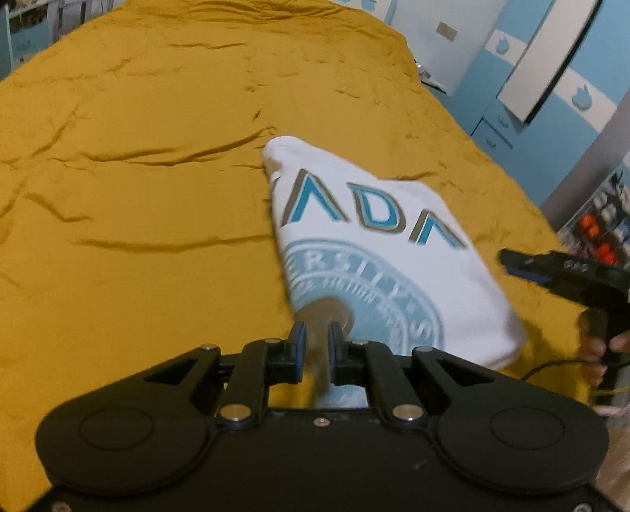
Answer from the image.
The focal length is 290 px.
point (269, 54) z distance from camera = 79 centimeters
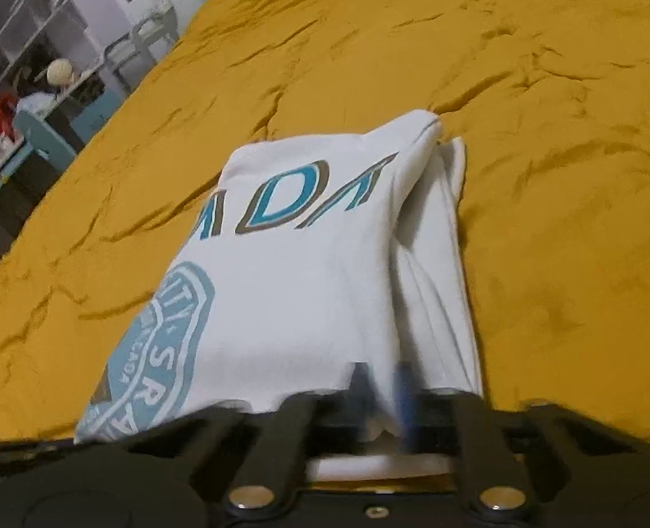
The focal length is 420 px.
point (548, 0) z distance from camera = 44 centimeters
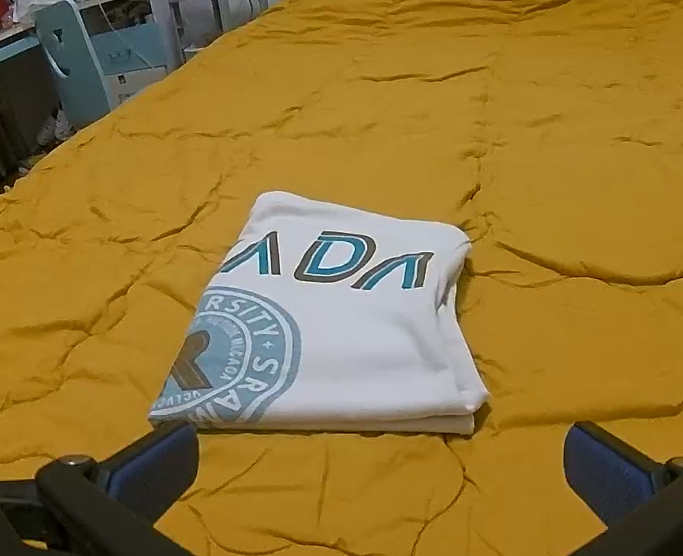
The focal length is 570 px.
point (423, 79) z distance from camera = 106 centimeters
